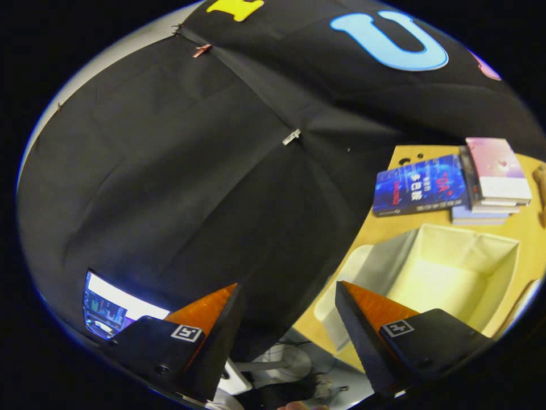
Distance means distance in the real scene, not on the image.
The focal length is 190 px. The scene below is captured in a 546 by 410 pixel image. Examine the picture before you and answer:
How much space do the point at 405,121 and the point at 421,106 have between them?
4.77 inches

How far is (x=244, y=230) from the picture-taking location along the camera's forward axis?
0.74m

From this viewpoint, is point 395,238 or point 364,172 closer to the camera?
point 395,238

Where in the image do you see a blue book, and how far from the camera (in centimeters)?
(416, 185), 39.7 centimeters

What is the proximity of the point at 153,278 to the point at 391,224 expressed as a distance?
33.11 inches

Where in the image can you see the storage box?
(496, 250)

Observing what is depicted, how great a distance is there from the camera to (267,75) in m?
0.64

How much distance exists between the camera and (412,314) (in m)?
0.07

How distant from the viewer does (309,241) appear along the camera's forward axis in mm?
918

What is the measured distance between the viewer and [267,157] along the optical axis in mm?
784

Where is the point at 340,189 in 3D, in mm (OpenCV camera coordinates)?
(386, -107, 1026)

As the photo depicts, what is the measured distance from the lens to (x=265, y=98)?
72.6 cm

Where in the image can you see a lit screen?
(112, 310)

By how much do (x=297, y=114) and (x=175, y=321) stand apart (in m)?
0.91

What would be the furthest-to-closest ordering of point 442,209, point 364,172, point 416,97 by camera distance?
point 364,172 → point 416,97 → point 442,209

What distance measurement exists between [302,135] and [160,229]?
30.66 inches

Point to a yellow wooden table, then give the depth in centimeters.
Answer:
(376,228), 47.2 centimeters

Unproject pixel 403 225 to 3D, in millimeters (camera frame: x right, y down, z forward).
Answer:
(346, 61, 408)

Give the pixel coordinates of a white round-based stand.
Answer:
(288, 357)

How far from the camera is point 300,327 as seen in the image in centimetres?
36.9

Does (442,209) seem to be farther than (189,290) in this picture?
No

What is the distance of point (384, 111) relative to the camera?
55.2cm
